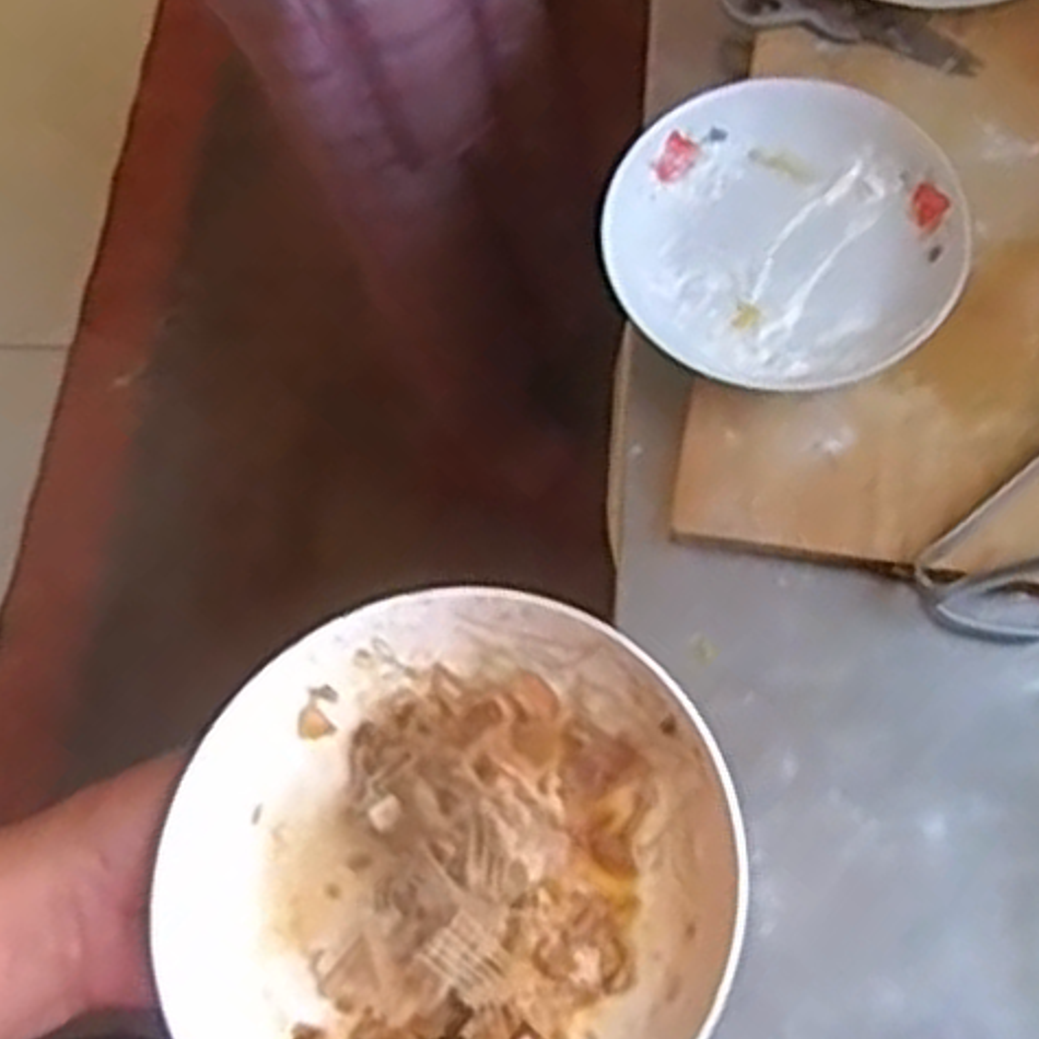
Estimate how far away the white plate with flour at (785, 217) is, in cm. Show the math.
Edges: (599, 236), (971, 236)
Actual span ~ 19.9 cm
Apparent span = 971 - 599 = 372 px
Focal length ~ 1440 px
Depth = focal length * actual span / apparent span = 1440 * 19.9 / 372 = 77.0 cm
